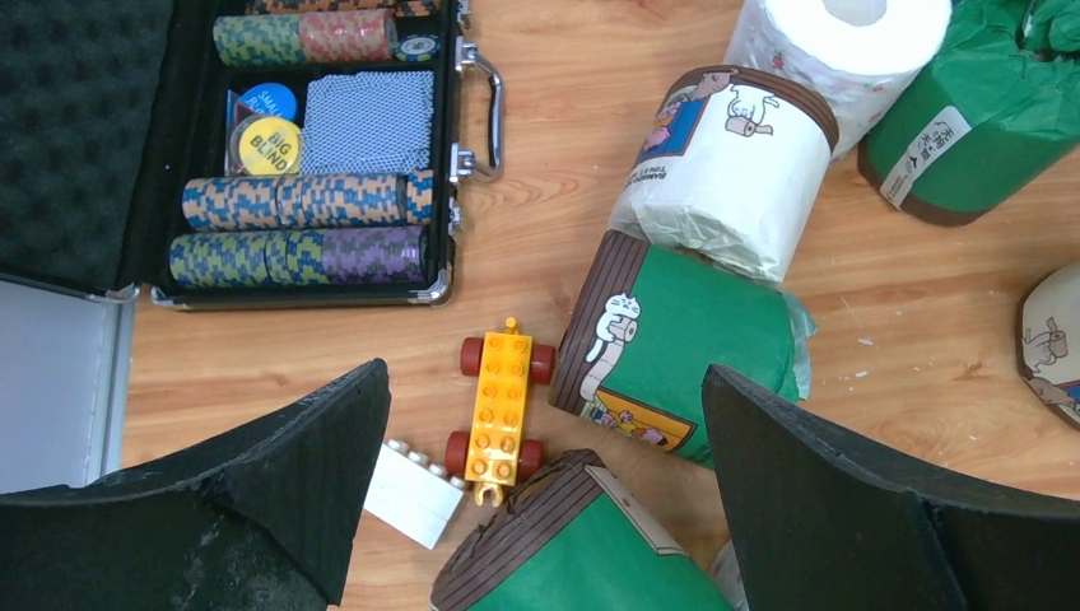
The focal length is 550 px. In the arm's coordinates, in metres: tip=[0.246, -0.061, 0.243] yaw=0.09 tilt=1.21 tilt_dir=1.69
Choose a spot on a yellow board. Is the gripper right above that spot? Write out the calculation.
Yellow board: at (507, 346)
Going straight down, the gripper lands at: (566, 444)
Error right in the image ≈ -0.038 m
Error up in the image ≈ 0.060 m
Image right, in the arm's axes = (cos(yaw), sin(yaw)) = (cos(0.09), sin(0.09)) = (0.996, 0.090)
Image up, in the arm's axes = (-sin(yaw), cos(yaw)) = (-0.090, 0.996)
Move = error right × image right + error up × image up = -0.038 × (0.996, 0.090) + 0.060 × (-0.090, 0.996) = (-0.043, 0.056) m
Target = tip + move = (0.246, -0.061) + (-0.043, 0.056) = (0.203, -0.005) m
Distance to move = √((-0.043)² + 0.056²) = 0.071 m
Lined up (within 0.02 m)? 0.071 ≥ 0.02, so no
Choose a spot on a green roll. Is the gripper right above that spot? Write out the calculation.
Green roll: at (977, 130)
Going straight down, the gripper lands at: (566, 444)
Error right in the image ≈ 0.233 m
Error up in the image ≈ 0.165 m
Image right, in the arm's axes = (cos(yaw), sin(yaw)) = (cos(0.09), sin(0.09)) = (0.996, 0.090)
Image up, in the arm's axes = (-sin(yaw), cos(yaw)) = (-0.090, 0.996)
Move = error right × image right + error up × image up = 0.233 × (0.996, 0.090) + 0.165 × (-0.090, 0.996) = (0.217, 0.185) m
Target = tip + move = (0.246, -0.061) + (0.217, 0.185) = (0.463, 0.124) m
Distance to move = √(0.217² + 0.185²) = 0.285 m
Lined up (within 0.02 m)? 0.285 ≥ 0.02, so no
